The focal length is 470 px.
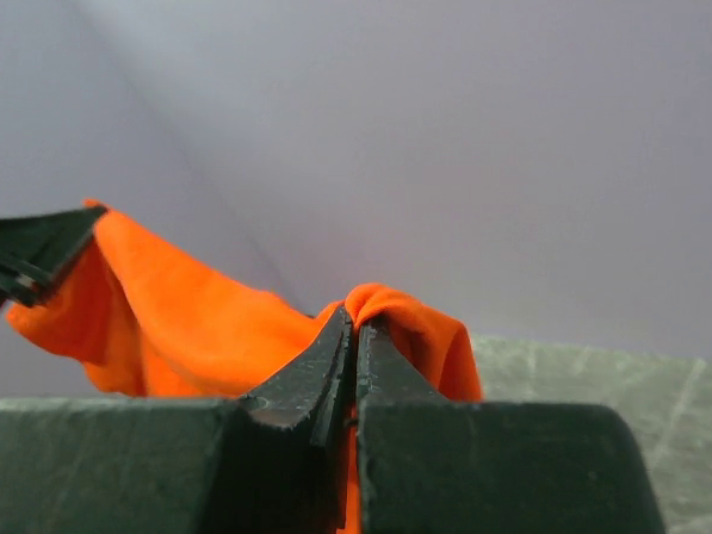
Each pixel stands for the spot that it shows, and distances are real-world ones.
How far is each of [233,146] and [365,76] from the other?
1.095 feet

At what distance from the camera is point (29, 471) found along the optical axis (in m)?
0.03

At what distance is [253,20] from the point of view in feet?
2.07

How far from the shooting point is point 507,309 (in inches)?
31.03

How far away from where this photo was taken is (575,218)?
0.60m

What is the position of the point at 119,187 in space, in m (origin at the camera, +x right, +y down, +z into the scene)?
(-0.416, -0.140, 0.837)

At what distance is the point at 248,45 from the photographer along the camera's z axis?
0.67 metres

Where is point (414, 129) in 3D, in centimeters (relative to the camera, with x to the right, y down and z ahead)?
(7.9, -18.5, 62.4)

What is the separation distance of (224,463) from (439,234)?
72.5cm

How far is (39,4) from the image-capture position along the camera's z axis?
2.428 ft

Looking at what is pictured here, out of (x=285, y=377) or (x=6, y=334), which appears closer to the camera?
(x=285, y=377)

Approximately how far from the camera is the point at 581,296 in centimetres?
68.6

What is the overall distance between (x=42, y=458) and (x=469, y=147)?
24.30 inches

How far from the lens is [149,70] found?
0.81 metres

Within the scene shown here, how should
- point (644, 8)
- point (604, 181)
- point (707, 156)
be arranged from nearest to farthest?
point (644, 8) < point (707, 156) < point (604, 181)

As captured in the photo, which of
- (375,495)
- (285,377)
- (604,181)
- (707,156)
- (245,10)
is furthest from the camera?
(245,10)

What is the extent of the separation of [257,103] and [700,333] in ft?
2.40

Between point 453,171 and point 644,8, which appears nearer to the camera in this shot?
point 644,8

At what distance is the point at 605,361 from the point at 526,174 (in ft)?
1.12

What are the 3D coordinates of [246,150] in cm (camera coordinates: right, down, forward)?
(-19.4, -20.6, 83.5)

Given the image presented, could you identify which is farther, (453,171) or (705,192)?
(453,171)

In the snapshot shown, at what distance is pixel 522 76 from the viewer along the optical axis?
50.4 centimetres

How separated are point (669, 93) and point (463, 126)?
224mm
